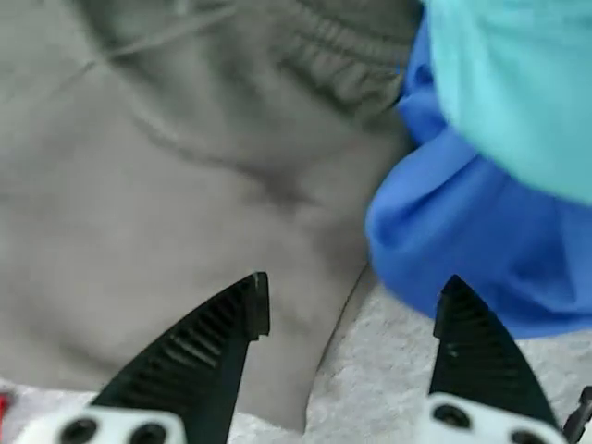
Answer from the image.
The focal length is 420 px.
distance from camera to the point at x=109, y=328?
About 18.8 cm.

distance from camera to the point at x=570, y=45?
About 13.4 cm.

distance from camera to the point at x=430, y=215?
About 16.2 cm.

distance from camera to the point at x=234, y=234?
About 16.7 cm.

